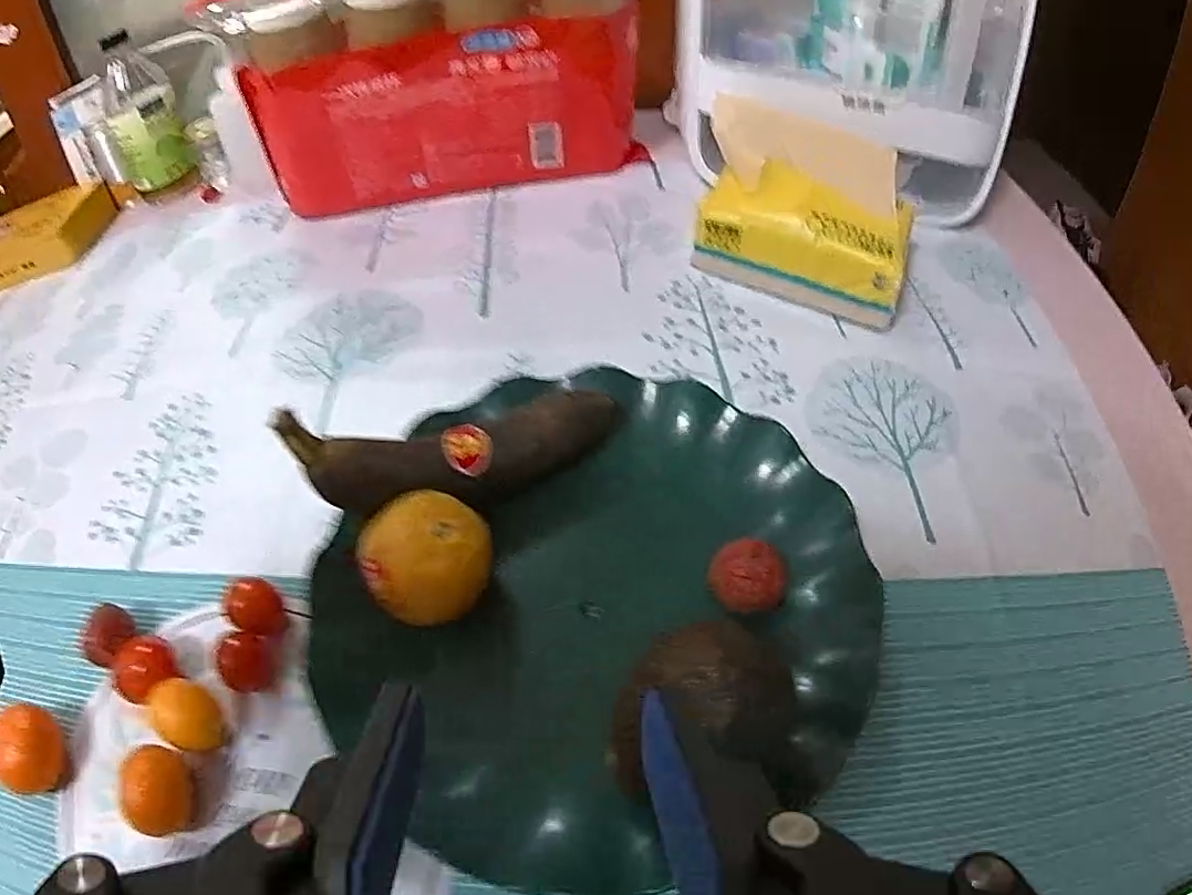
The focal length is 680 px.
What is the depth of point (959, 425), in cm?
32.9
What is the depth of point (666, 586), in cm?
28.6
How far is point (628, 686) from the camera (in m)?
0.227
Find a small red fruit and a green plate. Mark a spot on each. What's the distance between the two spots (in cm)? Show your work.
Small red fruit: at (747, 574), depth ≈ 26.1 cm
Green plate: at (599, 554), depth ≈ 29.8 cm
Difference across the image ≈ 5.7 cm
Depth difference = 29.8 - 26.1 = 3.7 cm
Total distance = √(difference across the image² + depth difference²) = √(5.7² + 3.7²) = 6.8 cm
